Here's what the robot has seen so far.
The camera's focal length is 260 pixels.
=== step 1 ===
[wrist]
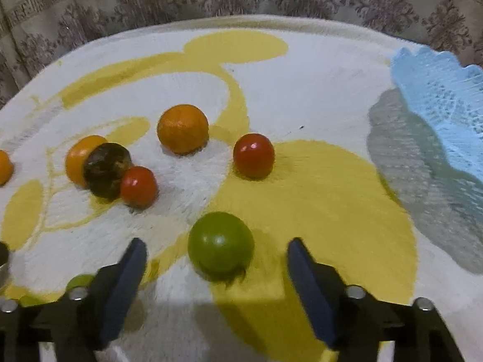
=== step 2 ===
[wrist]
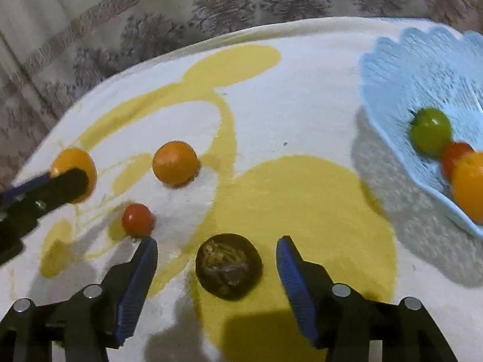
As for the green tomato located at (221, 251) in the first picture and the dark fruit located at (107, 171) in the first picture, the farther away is the dark fruit.
